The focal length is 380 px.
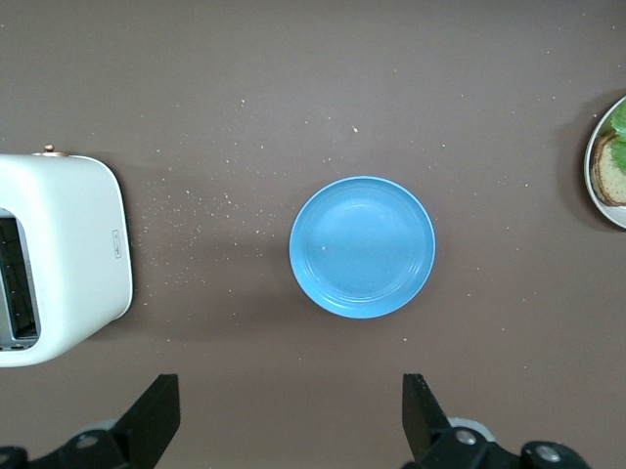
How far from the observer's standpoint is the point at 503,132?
1.680 ft

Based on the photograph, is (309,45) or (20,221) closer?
(20,221)

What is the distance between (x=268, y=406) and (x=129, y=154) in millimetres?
423

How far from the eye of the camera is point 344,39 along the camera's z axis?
0.49 metres

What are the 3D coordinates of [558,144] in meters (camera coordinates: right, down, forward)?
(0.331, -0.130, 0.515)

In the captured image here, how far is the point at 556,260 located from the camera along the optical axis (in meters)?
0.54

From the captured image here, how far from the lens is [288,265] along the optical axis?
1.787 ft

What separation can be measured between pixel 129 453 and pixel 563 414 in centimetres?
68.4

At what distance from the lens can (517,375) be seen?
0.58m

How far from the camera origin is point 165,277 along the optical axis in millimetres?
547

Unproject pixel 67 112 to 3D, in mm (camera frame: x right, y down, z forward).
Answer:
(-334, -169, 506)

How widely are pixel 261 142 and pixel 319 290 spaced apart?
0.22 metres

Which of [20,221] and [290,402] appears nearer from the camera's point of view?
[20,221]

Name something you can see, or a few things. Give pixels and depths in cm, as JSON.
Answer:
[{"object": "blue plate", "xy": [363, 246], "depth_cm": 53.2}, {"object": "toaster", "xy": [68, 254], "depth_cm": 39.8}]

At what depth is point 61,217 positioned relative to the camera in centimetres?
39.1

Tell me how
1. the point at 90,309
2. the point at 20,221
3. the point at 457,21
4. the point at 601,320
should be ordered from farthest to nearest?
the point at 601,320
the point at 457,21
the point at 90,309
the point at 20,221

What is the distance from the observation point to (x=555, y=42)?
0.49m

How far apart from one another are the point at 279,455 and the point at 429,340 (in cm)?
30.2
